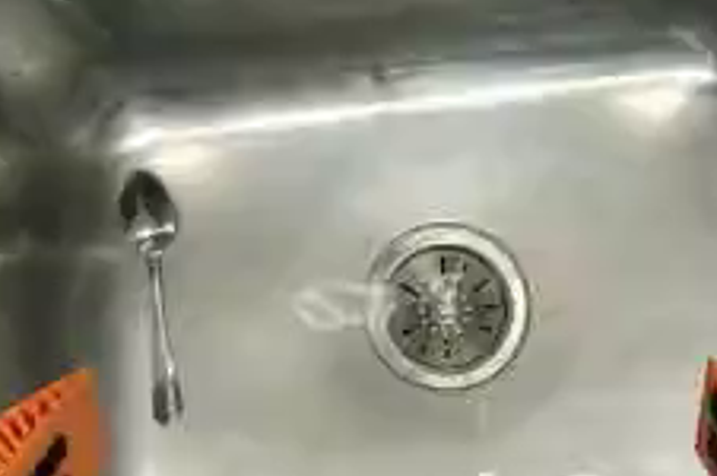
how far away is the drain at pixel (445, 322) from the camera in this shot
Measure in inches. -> Estimated at 20.7 inches.
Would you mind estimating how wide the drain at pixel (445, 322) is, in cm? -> roughly 10.8 centimetres
